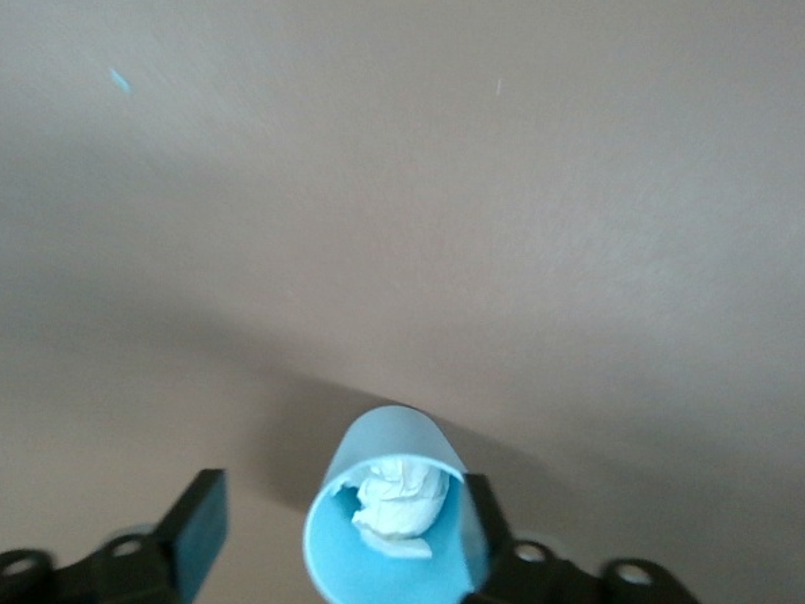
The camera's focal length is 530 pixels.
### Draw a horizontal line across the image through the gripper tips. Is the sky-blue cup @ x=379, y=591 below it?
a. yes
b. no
a

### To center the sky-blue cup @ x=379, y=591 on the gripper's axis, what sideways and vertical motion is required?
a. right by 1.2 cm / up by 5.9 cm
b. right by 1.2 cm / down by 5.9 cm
b

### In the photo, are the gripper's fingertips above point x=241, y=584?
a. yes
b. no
a

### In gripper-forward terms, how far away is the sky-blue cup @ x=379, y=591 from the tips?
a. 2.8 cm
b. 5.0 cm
b

